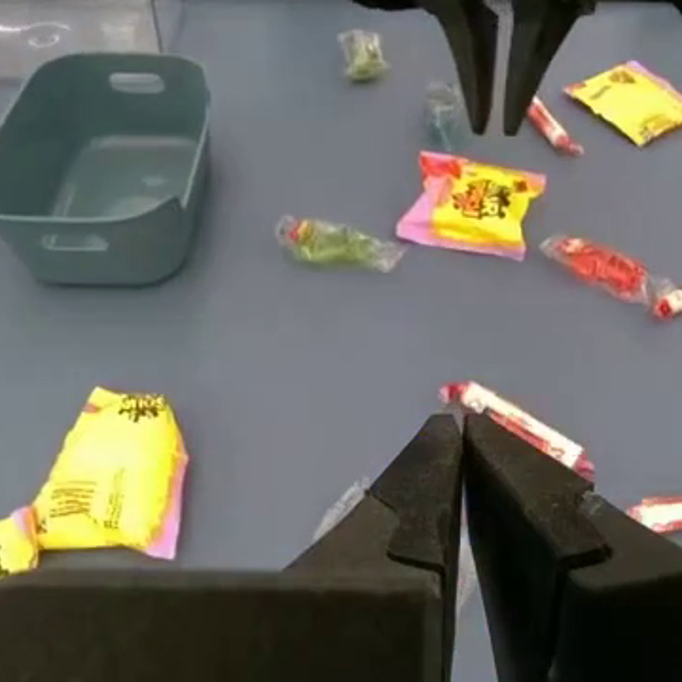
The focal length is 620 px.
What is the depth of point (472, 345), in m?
0.332
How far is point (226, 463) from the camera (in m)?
0.283
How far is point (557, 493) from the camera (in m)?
0.074
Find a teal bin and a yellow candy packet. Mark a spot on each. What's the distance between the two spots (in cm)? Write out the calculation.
Teal bin: at (86, 180), depth: about 39.0 cm
Yellow candy packet: at (107, 504), depth: about 24.9 cm
Offset across the image: about 19.0 cm
Depth offset = 39.0 - 24.9 = 14.1 cm
Total distance = sqrt(offset across the image^2 + depth offset^2) = sqrt(19.0^2 + 14.1^2) = 23.7 cm
